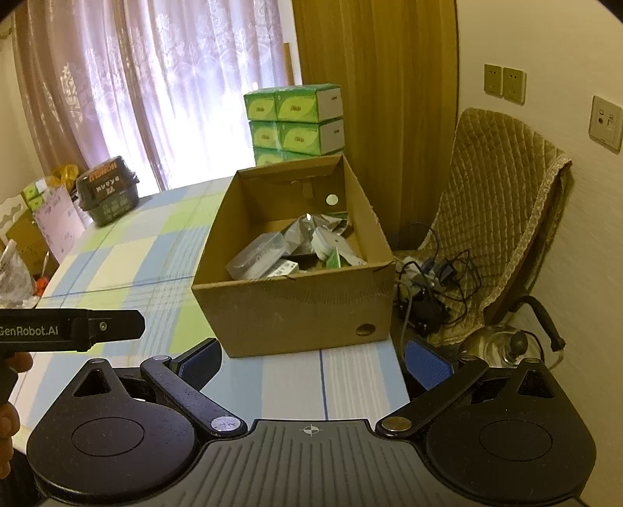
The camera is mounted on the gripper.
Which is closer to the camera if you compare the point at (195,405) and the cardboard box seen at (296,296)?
Pretty sure it's the point at (195,405).
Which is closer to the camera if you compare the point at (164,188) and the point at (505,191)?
Pretty sure it's the point at (505,191).
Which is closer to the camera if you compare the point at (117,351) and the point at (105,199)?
Pretty sure it's the point at (117,351).
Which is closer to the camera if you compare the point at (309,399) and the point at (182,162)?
Pretty sure it's the point at (309,399).
